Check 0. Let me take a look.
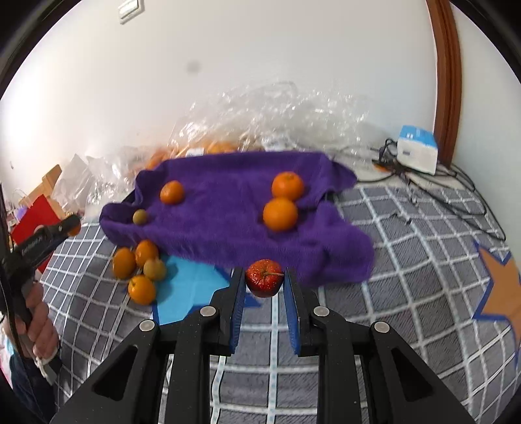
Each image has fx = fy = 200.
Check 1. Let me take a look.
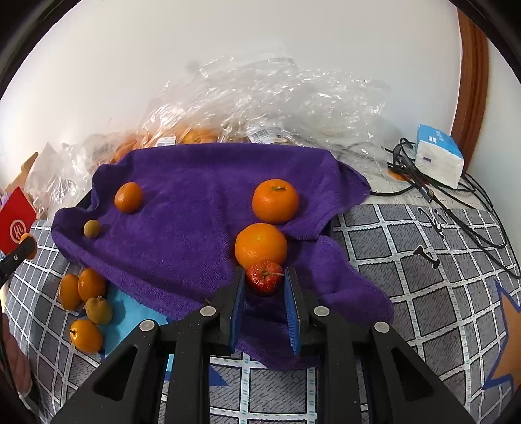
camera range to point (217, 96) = 30.2 centimetres
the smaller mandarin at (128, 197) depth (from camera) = 20.1 centimetres
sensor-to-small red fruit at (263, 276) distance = 10.8 centimetres
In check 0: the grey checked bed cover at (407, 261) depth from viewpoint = 16.9 centimetres
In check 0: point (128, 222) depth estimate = 28.5 centimetres
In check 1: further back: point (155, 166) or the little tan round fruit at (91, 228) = point (155, 166)
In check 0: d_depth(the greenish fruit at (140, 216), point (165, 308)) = 9.1 centimetres
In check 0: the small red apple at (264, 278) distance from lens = 10.8 centimetres
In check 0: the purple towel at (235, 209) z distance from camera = 27.3 centimetres
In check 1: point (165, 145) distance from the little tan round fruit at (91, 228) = 16.9 centimetres
